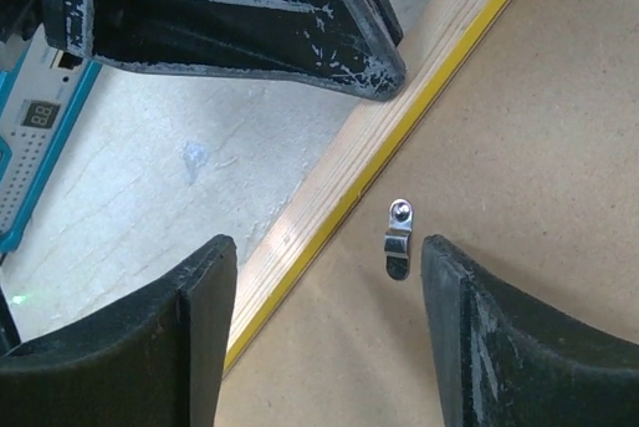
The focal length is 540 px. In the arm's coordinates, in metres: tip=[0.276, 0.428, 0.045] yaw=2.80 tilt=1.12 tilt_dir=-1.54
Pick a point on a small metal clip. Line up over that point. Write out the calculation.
Small metal clip: at (399, 232)
Where the gripper would land: (371, 245)
Gap right in the image ≈ 0.010 m
Gap up in the image ≈ 0.005 m
Image right, in the arm's axes = (cos(yaw), sin(yaw)) = (cos(2.80), sin(2.80)) = (-0.942, 0.335)
Image up, in the arm's axes = (-sin(yaw), cos(yaw)) = (-0.335, -0.942)
Move = gap right × image right + gap up × image up = 0.010 × (-0.942, 0.335) + 0.005 × (-0.335, -0.942) = (-0.011, -0.001) m
New position = tip + move = (0.276, 0.428) + (-0.011, -0.001) = (0.265, 0.427) m
Distance to move = √((-0.011)² + (-0.001)²) = 0.011 m
Lined up to begin with (within 0.02 m)? 0.011 < 0.02, so yes
